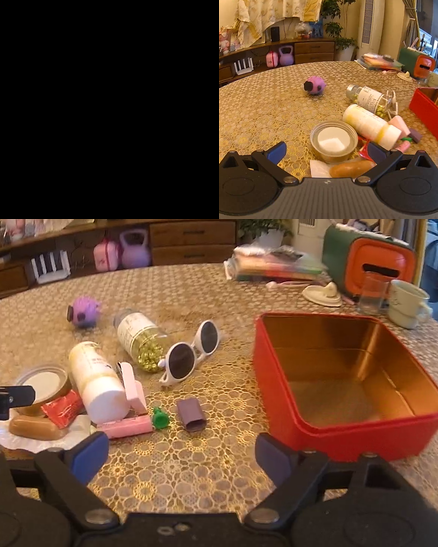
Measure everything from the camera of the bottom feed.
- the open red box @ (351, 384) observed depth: 0.308 metres
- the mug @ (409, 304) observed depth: 0.379 metres
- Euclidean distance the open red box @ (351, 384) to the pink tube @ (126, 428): 0.274 metres
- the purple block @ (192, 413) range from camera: 0.266 metres
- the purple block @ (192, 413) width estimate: 0.023 metres
